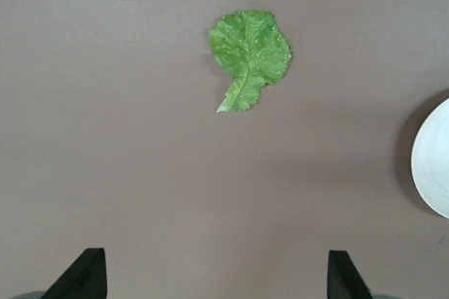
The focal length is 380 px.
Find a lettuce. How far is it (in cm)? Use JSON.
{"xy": [251, 51], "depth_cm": 58.5}
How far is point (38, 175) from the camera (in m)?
0.644
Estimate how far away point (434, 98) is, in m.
0.597
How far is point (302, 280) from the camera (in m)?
0.668
